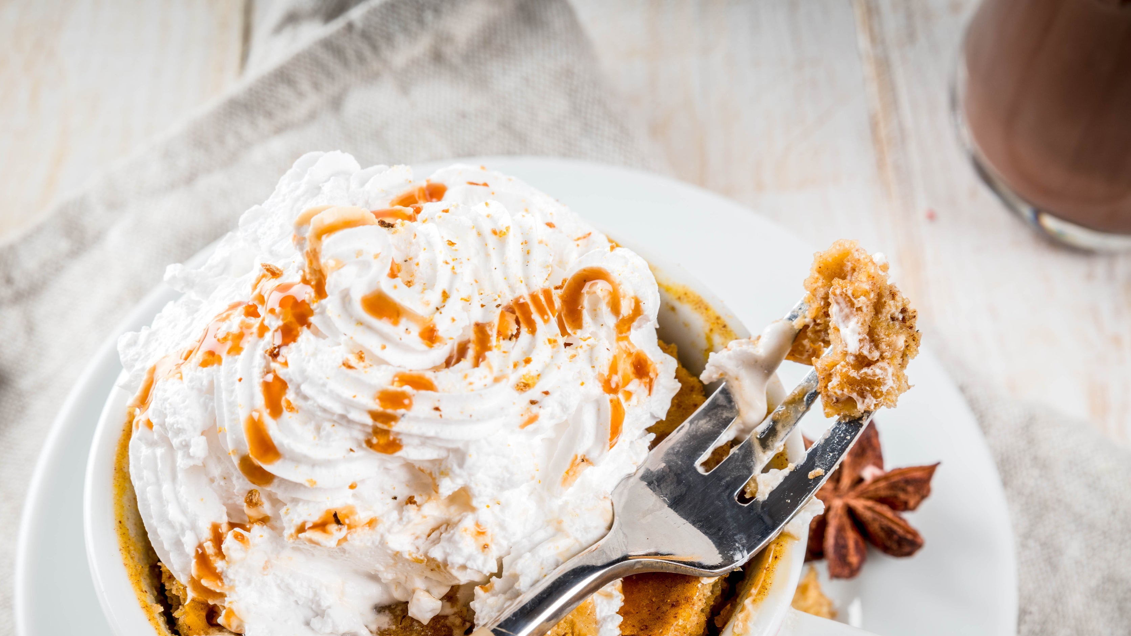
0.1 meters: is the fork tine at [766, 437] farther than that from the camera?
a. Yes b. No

a

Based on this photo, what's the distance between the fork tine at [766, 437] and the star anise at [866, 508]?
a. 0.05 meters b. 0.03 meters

a

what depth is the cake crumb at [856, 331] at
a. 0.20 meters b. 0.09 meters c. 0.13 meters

a

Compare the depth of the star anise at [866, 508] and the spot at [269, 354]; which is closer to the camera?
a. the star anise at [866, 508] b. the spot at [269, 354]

b

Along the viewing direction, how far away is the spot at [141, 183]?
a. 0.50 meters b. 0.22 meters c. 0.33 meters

c

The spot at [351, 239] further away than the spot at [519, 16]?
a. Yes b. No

b

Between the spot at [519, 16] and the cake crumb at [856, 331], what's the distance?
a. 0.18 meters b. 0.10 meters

a

